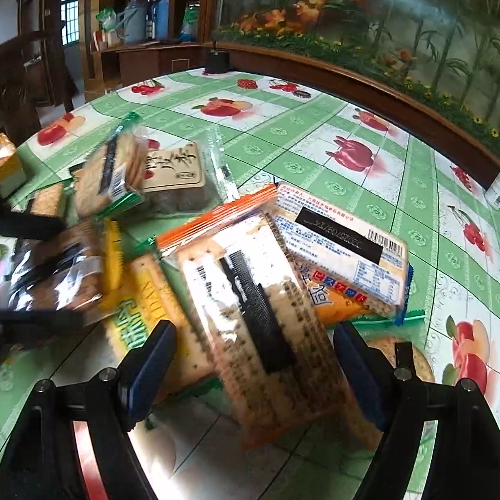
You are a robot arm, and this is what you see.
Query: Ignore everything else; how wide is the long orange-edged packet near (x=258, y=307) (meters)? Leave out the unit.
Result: 0.051
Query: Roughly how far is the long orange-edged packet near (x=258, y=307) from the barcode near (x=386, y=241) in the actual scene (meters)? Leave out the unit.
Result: 0.099
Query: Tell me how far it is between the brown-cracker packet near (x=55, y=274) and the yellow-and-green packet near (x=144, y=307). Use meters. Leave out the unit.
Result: 0.057
